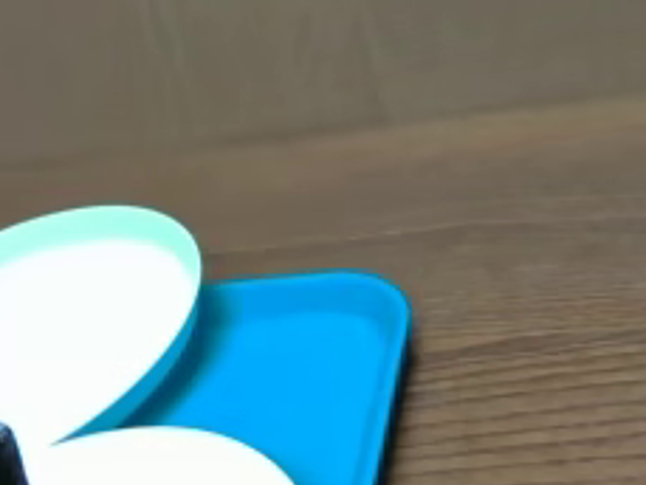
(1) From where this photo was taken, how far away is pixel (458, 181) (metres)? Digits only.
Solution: 0.556
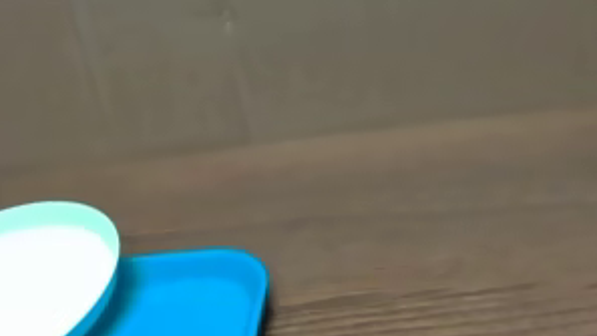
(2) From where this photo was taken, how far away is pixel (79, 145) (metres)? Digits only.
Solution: 0.699
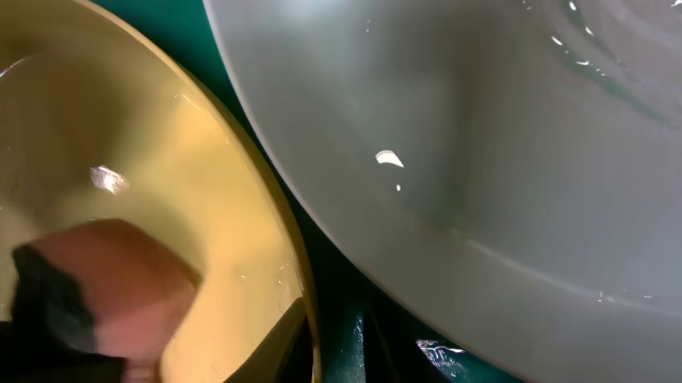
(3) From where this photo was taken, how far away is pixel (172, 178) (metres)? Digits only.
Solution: 0.109
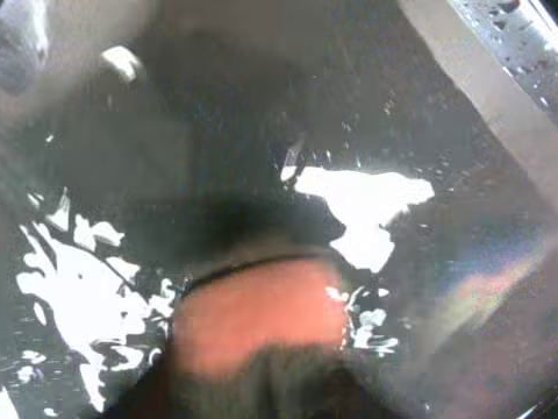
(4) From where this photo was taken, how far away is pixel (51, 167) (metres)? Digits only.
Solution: 0.085
